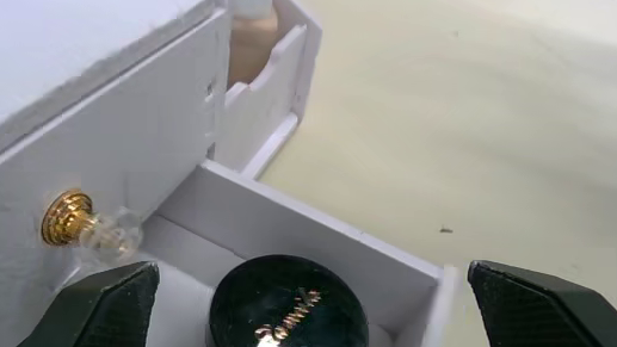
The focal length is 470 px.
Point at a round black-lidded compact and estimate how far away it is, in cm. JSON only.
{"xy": [287, 336], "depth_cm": 15.1}
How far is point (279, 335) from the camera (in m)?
0.151
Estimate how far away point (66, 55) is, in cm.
10.8
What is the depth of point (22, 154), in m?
0.092
